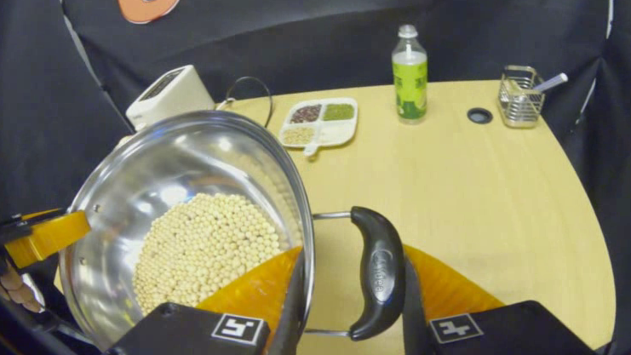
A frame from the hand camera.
(1) What depth would a depth sensor at the camera report for pixel column 202, row 233?
Solution: 24.2 cm.
(2) How far is the bottle seen at column 409, row 86 away from pixel column 202, row 233?
Solution: 41.4 cm.
(3) Would pixel column 441, row 178 be more than 70 cm from the camera in this shot? Yes or no?
Solution: No.
